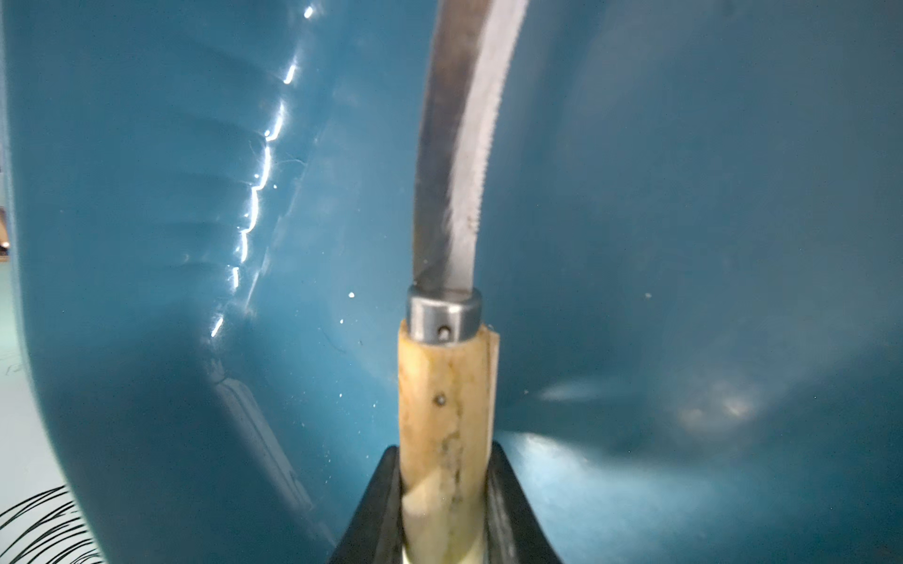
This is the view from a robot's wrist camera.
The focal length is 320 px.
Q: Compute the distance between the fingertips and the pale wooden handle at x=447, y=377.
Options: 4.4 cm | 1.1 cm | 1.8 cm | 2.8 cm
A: 4.4 cm
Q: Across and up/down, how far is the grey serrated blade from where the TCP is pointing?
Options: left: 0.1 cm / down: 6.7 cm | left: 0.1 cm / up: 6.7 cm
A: left: 0.1 cm / up: 6.7 cm
